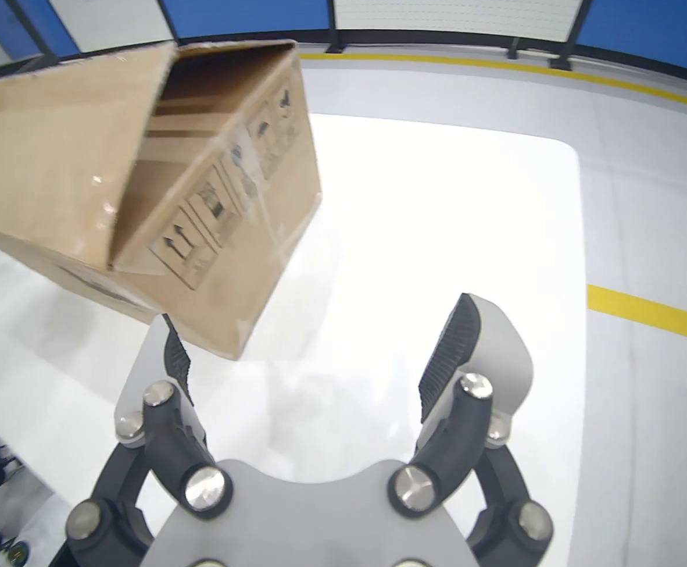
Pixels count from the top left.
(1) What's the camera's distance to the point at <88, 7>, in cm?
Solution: 210.3
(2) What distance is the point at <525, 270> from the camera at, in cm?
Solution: 29.3
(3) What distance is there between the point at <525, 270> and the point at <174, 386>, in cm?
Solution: 32.1
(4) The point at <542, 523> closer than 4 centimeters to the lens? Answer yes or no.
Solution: No
